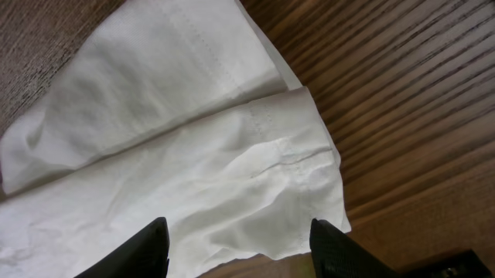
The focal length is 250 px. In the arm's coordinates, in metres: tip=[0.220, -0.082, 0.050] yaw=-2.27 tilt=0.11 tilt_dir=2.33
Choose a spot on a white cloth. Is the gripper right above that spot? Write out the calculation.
White cloth: pixel (230, 170)
Spot straight below the gripper: (247, 149)
Offset right in the picture ≈ -0.010 m
Offset up in the picture ≈ -0.015 m
Picture right, in the arm's axes = (cos(yaw), sin(yaw)) = (cos(-2.27), sin(-2.27)) = (-0.644, -0.765)
Picture up, in the arm's axes = (-sin(yaw), cos(yaw)) = (0.765, -0.644)
Move = offset right × picture right + offset up × picture up = -0.010 × (-0.644, -0.765) + (-0.015) × (0.765, -0.644) = (-0.005, 0.017) m
New position = tip + move = (0.220, -0.082) + (-0.005, 0.017) = (0.215, -0.065) m
Length of the move = √((-0.005)² + 0.017²) = 0.018 m
Lined up (within 0.02 m)? 0.018 < 0.02, so yes
